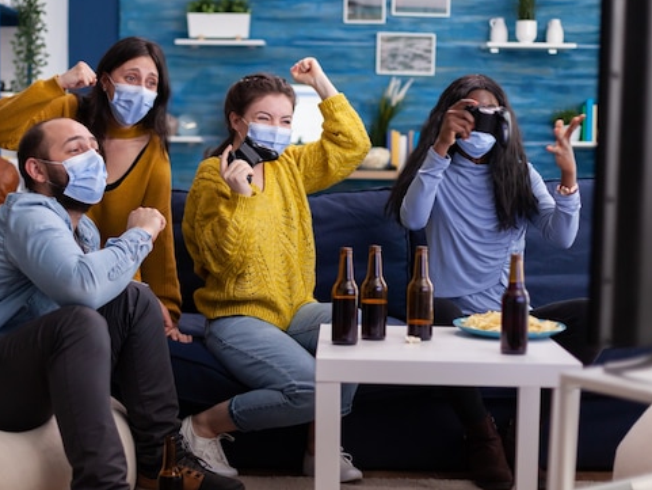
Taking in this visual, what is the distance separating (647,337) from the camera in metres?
1.20

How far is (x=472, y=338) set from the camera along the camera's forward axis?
248 cm

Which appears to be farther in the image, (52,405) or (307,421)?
(307,421)

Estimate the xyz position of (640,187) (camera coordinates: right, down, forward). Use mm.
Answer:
(341, -62, 1176)

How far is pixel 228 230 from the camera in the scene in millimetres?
2771

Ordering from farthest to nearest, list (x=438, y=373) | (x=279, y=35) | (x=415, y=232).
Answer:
(x=279, y=35) → (x=415, y=232) → (x=438, y=373)

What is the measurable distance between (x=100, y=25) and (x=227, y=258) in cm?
407

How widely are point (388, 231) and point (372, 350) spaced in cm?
104

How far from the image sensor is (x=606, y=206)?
3.91 feet

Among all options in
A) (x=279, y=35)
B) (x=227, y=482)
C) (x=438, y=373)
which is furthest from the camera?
(x=279, y=35)

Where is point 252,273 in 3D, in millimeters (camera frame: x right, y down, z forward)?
(-192, 75, 2812)

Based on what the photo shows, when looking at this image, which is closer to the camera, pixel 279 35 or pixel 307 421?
pixel 307 421

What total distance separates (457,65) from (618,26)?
5.43 m

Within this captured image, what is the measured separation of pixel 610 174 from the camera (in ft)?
3.89

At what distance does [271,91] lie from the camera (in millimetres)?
2894

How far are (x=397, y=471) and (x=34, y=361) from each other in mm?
1147

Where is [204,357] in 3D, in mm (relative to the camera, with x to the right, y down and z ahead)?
(-319, 294, 2795)

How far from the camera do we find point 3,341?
2234 millimetres

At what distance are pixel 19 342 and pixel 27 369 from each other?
59 millimetres

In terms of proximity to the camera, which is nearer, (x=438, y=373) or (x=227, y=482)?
(x=438, y=373)

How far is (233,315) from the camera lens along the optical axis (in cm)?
281

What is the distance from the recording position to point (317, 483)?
2.29 meters

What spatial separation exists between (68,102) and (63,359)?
102 cm
